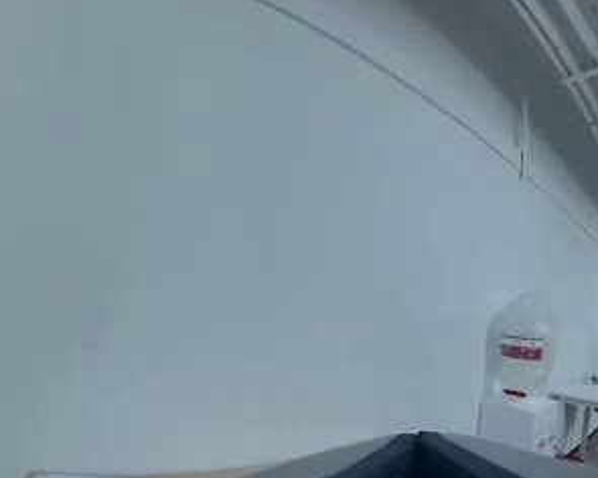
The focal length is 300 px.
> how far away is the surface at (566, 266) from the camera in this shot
165.7 centimetres.
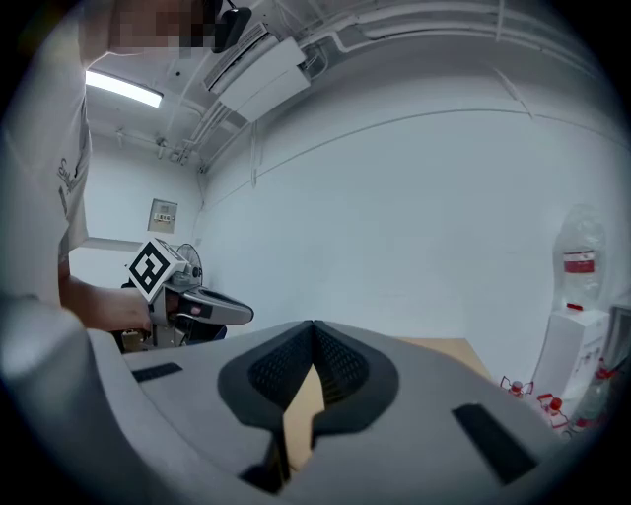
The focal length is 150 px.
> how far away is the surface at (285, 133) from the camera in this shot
136.3 centimetres.
